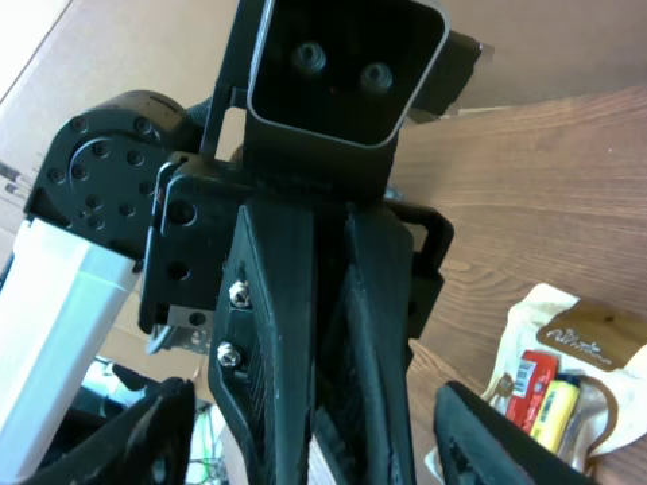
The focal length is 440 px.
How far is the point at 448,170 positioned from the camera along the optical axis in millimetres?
728

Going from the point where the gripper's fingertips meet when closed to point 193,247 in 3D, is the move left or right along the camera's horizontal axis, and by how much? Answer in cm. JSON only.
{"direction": "left", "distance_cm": 3.8}

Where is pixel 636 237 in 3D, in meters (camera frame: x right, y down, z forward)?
(0.286, -0.004, 0.399)

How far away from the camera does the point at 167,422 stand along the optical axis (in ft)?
0.264

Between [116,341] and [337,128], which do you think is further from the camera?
[116,341]

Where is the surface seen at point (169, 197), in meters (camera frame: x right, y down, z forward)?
(-0.044, -0.013, 0.123)

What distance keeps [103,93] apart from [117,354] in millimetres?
508

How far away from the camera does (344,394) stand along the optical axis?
105 mm

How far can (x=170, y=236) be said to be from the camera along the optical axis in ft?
0.422

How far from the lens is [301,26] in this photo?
0.357 ft

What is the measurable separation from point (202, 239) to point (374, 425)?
0.072m

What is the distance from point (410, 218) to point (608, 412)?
280 mm

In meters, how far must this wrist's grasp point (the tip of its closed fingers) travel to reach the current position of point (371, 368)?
0.014

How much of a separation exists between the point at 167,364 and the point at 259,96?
89.8 cm

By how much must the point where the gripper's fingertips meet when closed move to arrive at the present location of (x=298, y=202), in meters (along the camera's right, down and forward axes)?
(-0.006, -0.046, 0.030)

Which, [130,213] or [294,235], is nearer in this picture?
[294,235]

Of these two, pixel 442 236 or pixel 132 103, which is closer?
pixel 442 236

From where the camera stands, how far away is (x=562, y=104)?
22.49 inches

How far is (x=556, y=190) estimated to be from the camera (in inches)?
20.05

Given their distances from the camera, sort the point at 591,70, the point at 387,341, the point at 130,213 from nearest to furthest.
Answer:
1. the point at 387,341
2. the point at 130,213
3. the point at 591,70

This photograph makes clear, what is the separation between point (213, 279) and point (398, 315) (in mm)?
61

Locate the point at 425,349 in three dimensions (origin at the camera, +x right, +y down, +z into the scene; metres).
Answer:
(0.130, 0.137, 0.561)

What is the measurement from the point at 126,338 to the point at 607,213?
844 mm

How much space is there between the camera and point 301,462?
2.91 inches

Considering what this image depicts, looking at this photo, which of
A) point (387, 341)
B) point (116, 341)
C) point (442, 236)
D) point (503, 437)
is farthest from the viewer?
point (116, 341)

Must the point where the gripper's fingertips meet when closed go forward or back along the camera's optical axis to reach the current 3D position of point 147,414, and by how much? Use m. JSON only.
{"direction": "back", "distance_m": 0.021}

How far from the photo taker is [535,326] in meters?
0.397
